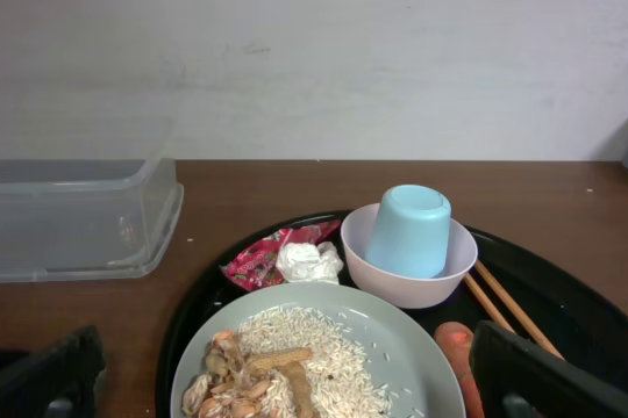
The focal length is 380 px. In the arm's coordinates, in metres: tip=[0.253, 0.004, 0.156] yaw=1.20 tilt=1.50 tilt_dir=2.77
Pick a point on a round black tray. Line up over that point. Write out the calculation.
Round black tray: at (600, 341)
Going straight down, the gripper lands: below the image
Error right in the image ~ 0.249 m
Error up in the image ~ 0.140 m
Image right, in the arm's axes = (cos(yaw), sin(yaw)) = (cos(1.20), sin(1.20)) = (0.362, 0.932)
Image up, in the arm's axes = (-sin(yaw), cos(yaw)) = (-0.932, 0.362)
Move = error right * image right + error up * image up = 0.249 * (0.362, 0.932) + 0.140 * (-0.932, 0.362) = (-0.040, 0.283) m
Goal = tip + move = (0.253, 0.004) + (-0.040, 0.283) = (0.213, 0.287) m
Length of the move = sqrt((-0.040)**2 + 0.283**2) = 0.286 m
Lined up before moving (within 0.02 m)? 0.286 >= 0.02, so no
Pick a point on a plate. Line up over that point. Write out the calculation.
Plate: at (414, 369)
Going straight down, the gripper lands: below the image
Error right in the image ~ 0.093 m
Error up in the image ~ 0.114 m
Image right, in the arm's axes = (cos(yaw), sin(yaw)) = (cos(1.20), sin(1.20)) = (0.362, 0.932)
Image up, in the arm's axes = (-sin(yaw), cos(yaw)) = (-0.932, 0.362)
Move = error right * image right + error up * image up = 0.093 * (0.362, 0.932) + 0.114 * (-0.932, 0.362) = (-0.073, 0.128) m
Goal = tip + move = (0.253, 0.004) + (-0.073, 0.128) = (0.180, 0.132) m
Length of the move = sqrt((-0.073)**2 + 0.128**2) = 0.147 m
Lined up before moving (within 0.02 m)? 0.147 >= 0.02, so no
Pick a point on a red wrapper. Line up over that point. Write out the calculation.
Red wrapper: at (251, 272)
Going straight down, the gripper lands: below the image
Error right in the image ~ -0.036 m
Error up in the image ~ 0.216 m
Image right, in the arm's axes = (cos(yaw), sin(yaw)) = (cos(1.20), sin(1.20)) = (0.362, 0.932)
Image up, in the arm's axes = (-sin(yaw), cos(yaw)) = (-0.932, 0.362)
Move = error right * image right + error up * image up = -0.036 * (0.362, 0.932) + 0.216 * (-0.932, 0.362) = (-0.214, 0.045) m
Goal = tip + move = (0.253, 0.004) + (-0.214, 0.045) = (0.039, 0.049) m
Length of the move = sqrt((-0.214)**2 + 0.045**2) = 0.219 m
Lined up before moving (within 0.02 m)? 0.219 >= 0.02, so no
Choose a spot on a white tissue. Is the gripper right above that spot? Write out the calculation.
White tissue: at (308, 262)
Going straight down, the gripper lands: below the image
Error right in the image ~ 0.018 m
Error up in the image ~ 0.210 m
Image right, in the arm's axes = (cos(yaw), sin(yaw)) = (cos(1.20), sin(1.20)) = (0.362, 0.932)
Image up, in the arm's axes = (-sin(yaw), cos(yaw)) = (-0.932, 0.362)
Move = error right * image right + error up * image up = 0.018 * (0.362, 0.932) + 0.210 * (-0.932, 0.362) = (-0.189, 0.093) m
Goal = tip + move = (0.253, 0.004) + (-0.189, 0.093) = (0.064, 0.097) m
Length of the move = sqrt((-0.189)**2 + 0.093**2) = 0.211 m
Lined up (within 0.02 m)? 0.211 >= 0.02, so no
